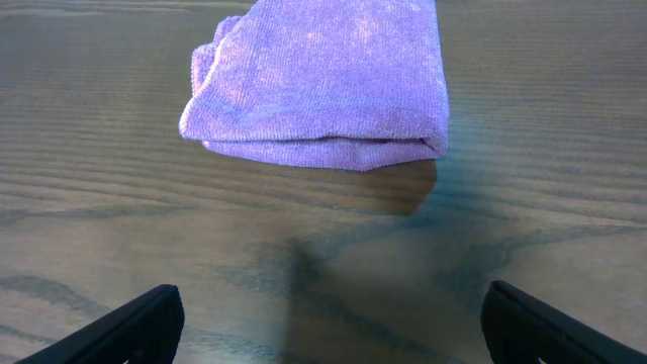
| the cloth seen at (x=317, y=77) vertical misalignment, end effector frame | 4.3 cm up. |
